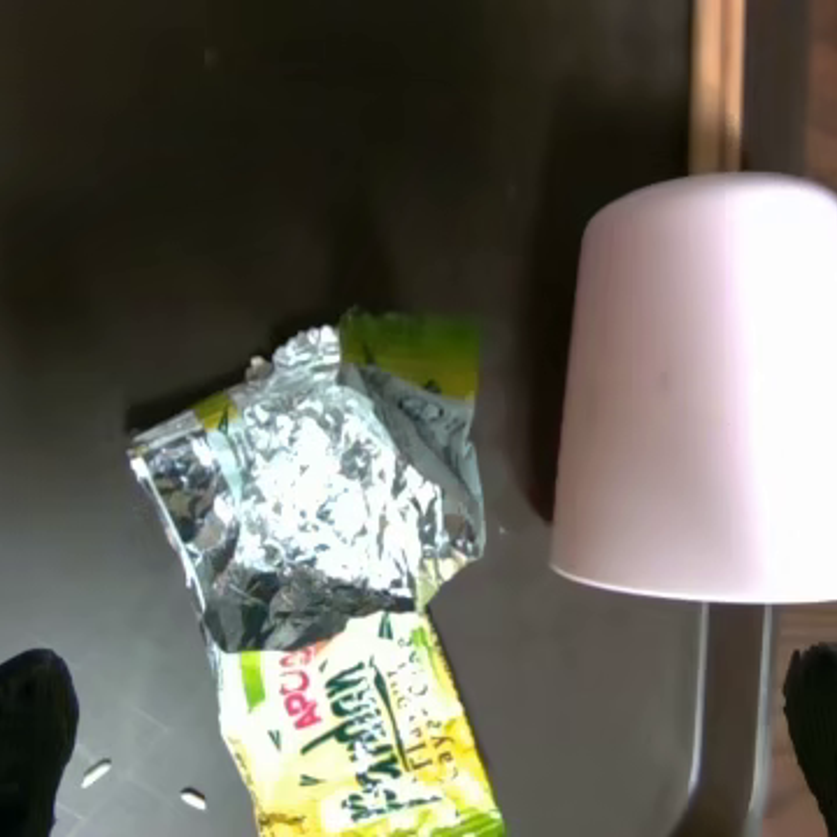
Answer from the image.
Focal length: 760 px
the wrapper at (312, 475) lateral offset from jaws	2.5 cm to the left
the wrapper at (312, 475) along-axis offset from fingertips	6.5 cm
